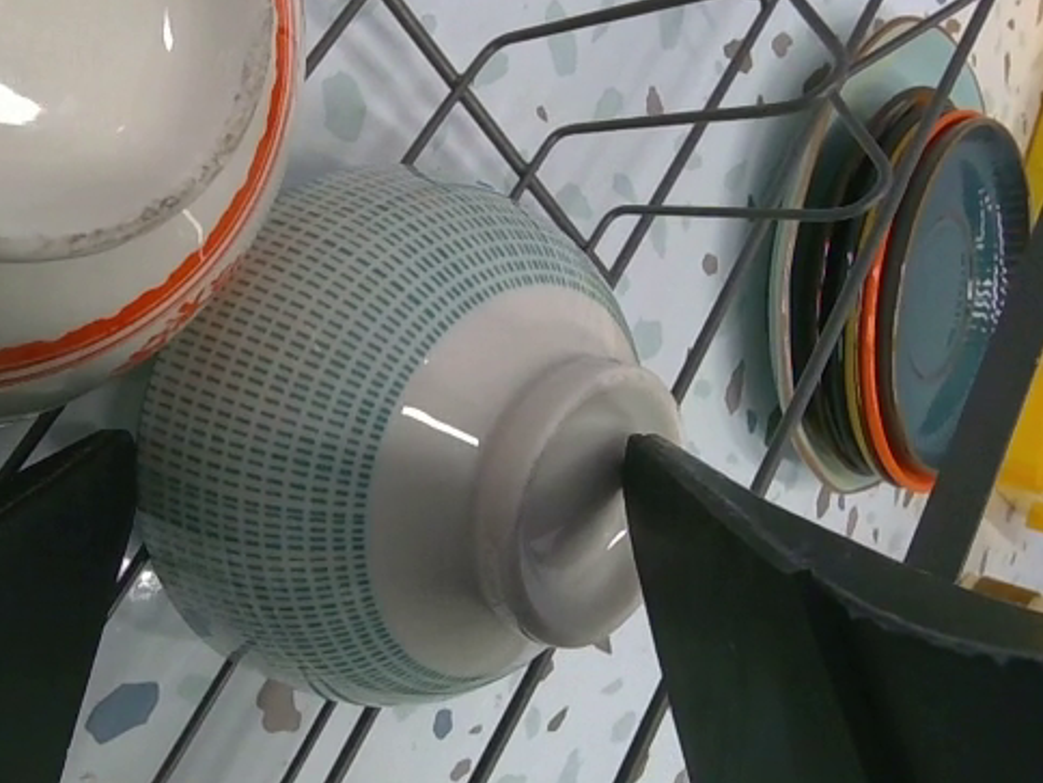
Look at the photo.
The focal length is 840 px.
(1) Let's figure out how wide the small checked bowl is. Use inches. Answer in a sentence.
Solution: The small checked bowl is approximately 3.1 inches in width.
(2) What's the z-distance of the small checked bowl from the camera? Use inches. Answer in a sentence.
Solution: The distance between the lens and the small checked bowl is 4.8 inches.
